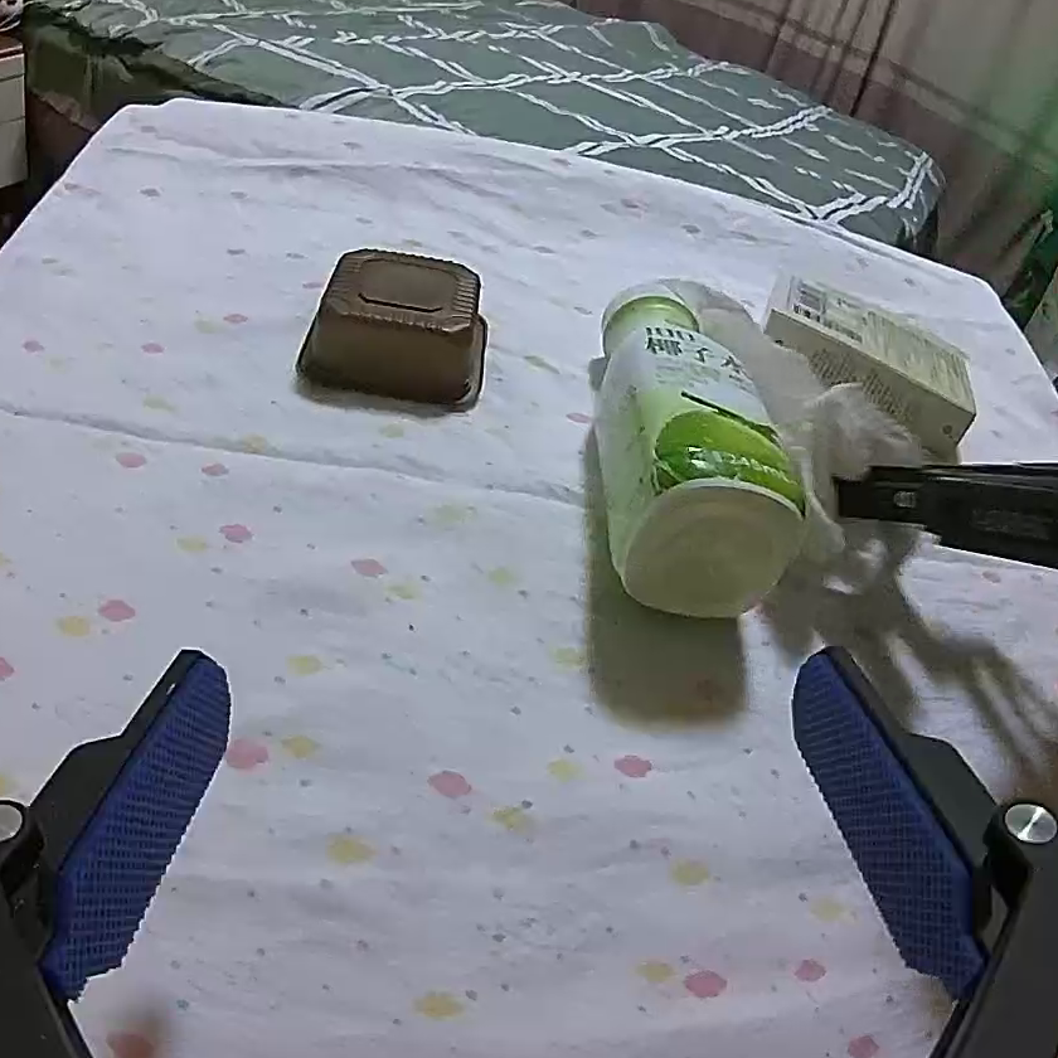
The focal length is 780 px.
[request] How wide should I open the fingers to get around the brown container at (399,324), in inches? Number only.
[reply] 2.5
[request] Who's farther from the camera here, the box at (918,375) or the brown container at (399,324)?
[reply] box
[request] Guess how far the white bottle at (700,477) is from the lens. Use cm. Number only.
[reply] 20.2
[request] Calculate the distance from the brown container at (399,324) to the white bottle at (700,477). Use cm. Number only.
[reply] 12.6
